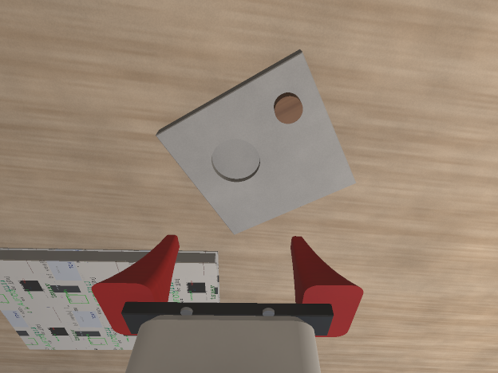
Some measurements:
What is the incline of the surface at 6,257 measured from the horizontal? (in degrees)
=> 86
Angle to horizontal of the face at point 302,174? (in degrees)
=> 0
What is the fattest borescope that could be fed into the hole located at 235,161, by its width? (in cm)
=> 3
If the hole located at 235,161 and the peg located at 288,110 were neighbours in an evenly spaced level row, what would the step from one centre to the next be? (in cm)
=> 5
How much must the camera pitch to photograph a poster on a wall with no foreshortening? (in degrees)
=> 57
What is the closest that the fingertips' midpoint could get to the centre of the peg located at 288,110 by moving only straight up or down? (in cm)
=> 7
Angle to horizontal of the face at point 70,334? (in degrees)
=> 0
